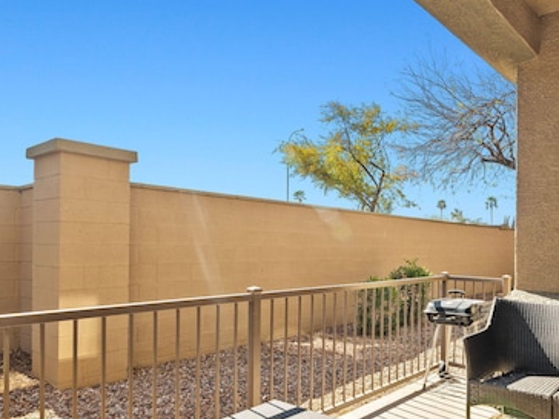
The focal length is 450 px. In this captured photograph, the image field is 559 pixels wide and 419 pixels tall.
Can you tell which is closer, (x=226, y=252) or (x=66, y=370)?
(x=66, y=370)

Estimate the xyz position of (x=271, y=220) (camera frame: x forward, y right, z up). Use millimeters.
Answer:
(6906, -87, -187)

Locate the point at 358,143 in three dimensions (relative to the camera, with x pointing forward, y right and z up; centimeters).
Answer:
(1600, 289, 231)

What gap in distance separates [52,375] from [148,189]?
2.19 metres

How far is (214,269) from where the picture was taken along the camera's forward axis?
20.3 ft

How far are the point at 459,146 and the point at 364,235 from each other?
12.5ft

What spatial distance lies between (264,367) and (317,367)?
0.66 m

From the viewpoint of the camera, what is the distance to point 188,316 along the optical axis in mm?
5891

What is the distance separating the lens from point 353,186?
16.4 meters

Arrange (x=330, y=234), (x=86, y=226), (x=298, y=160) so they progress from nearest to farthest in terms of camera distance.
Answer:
(x=86, y=226), (x=330, y=234), (x=298, y=160)

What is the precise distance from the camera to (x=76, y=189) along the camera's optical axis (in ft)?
16.1

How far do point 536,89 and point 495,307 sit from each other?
1.78m

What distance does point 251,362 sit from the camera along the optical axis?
2.75 m

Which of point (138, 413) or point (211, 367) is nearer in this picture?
point (138, 413)

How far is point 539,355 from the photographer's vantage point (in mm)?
2860

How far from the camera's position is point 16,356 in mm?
5645

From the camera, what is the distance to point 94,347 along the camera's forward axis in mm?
4915

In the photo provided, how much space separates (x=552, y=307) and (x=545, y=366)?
1.38 feet

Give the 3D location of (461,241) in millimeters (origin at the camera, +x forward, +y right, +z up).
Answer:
(10985, 4744, -836)

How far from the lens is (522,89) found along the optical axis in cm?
348

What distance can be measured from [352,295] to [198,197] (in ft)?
11.2

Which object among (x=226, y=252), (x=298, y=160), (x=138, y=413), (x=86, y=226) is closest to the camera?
(x=138, y=413)

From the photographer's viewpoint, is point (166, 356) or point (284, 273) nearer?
point (166, 356)
